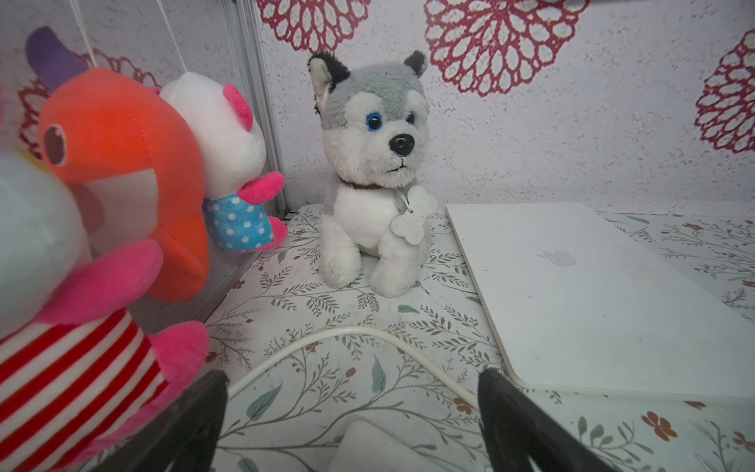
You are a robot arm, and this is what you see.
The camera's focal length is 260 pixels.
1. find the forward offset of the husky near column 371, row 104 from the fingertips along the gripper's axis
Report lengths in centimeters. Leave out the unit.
18.0
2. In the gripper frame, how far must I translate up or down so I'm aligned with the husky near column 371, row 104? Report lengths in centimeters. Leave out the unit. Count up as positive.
8.0
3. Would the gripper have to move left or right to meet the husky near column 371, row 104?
right
